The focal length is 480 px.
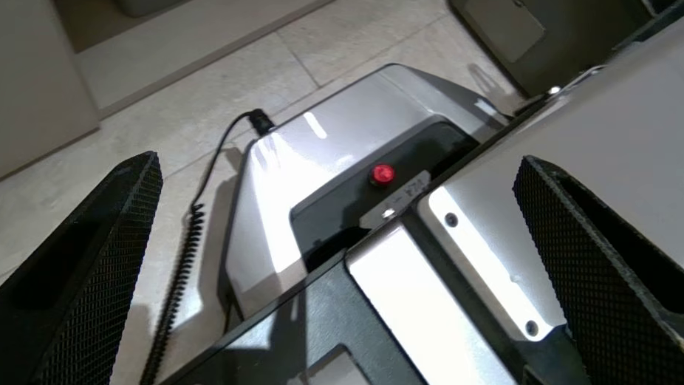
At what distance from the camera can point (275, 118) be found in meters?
0.89

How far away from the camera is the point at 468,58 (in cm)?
105.4

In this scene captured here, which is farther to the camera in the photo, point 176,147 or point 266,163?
point 176,147

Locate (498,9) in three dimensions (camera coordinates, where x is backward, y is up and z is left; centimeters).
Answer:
(-96.8, 36.0, -30.6)

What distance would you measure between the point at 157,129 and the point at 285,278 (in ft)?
1.44

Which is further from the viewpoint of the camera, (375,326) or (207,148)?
(207,148)

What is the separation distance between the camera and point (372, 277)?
0.34m

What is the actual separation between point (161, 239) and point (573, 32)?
2.610 ft

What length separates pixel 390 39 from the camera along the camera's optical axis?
39.90 inches

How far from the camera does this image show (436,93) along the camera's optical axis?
2.150 ft

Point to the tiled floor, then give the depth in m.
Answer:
(238, 93), 0.886 m

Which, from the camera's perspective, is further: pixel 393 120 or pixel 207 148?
pixel 207 148

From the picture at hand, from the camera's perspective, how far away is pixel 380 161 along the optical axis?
0.61 meters

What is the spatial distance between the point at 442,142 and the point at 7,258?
67.7 centimetres

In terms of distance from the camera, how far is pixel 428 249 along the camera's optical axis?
0.35 m

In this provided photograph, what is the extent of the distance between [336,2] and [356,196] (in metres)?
0.58

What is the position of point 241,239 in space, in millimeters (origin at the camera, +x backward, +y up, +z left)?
(-552, -54, 119)

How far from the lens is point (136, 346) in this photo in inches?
28.40
